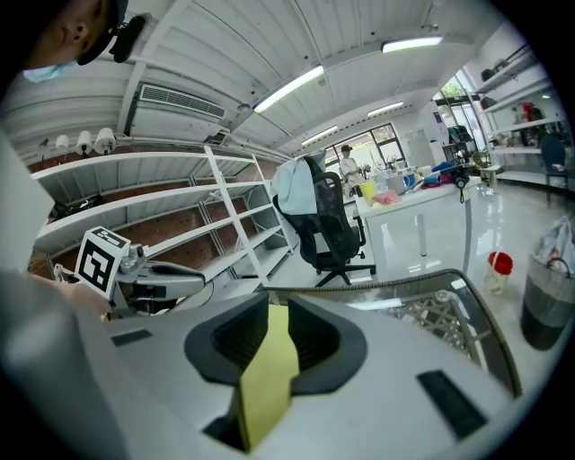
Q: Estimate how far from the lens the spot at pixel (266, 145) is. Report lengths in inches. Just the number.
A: 149.8
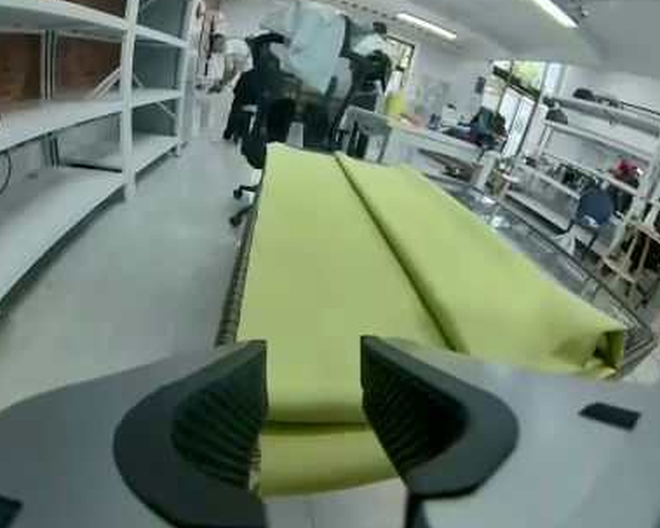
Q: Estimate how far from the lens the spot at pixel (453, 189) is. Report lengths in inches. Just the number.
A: 25.8
